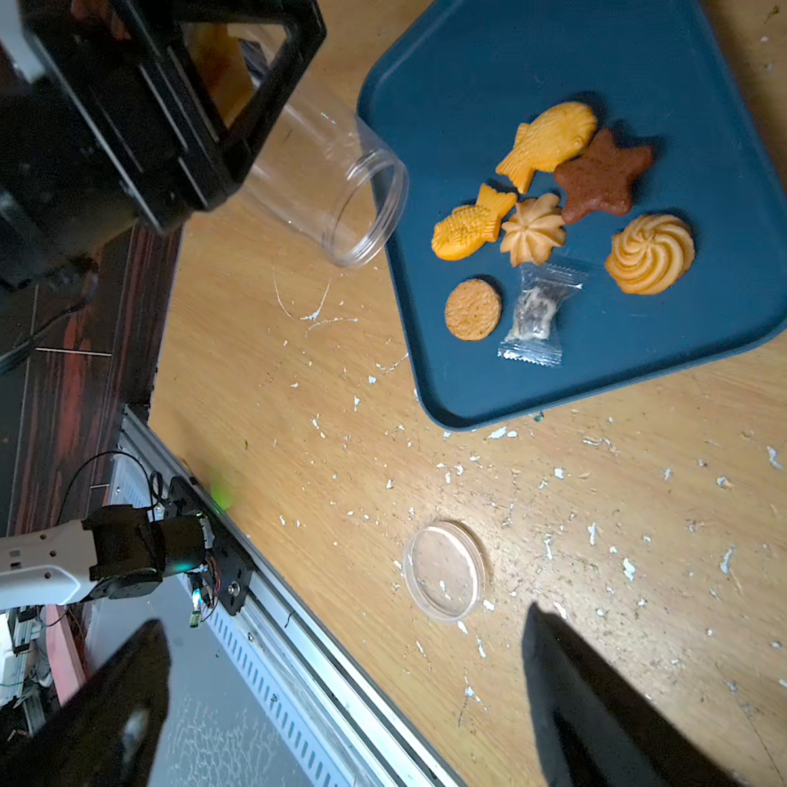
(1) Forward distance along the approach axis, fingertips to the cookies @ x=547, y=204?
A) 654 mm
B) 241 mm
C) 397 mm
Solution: B
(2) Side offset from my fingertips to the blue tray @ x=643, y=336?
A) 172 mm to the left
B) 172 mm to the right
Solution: B
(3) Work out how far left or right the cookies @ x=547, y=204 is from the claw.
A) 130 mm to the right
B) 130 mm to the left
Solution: A
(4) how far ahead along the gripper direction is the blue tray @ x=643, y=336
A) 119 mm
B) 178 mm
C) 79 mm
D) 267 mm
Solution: B
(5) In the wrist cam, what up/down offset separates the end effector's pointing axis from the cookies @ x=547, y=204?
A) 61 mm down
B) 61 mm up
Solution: B
